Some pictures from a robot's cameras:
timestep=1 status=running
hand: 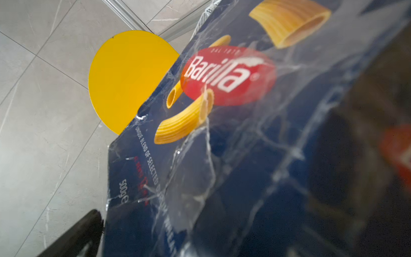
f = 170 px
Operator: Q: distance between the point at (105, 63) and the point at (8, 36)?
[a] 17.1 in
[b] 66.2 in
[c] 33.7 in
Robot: a
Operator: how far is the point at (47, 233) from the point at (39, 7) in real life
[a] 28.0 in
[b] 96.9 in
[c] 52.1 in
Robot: a
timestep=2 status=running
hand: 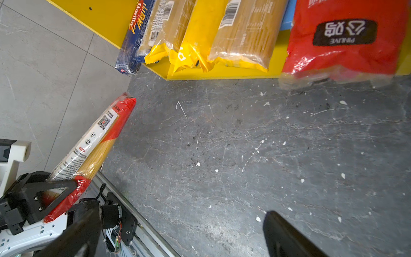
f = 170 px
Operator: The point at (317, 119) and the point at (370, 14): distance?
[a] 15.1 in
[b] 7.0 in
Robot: b
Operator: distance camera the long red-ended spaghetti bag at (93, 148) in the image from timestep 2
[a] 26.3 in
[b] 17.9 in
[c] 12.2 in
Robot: c
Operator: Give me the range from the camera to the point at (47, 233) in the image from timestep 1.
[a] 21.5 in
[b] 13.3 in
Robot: a
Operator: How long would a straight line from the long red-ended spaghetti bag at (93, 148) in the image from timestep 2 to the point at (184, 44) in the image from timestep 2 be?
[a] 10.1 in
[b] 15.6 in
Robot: a
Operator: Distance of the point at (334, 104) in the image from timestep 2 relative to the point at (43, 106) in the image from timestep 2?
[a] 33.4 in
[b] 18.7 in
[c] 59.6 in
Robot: a
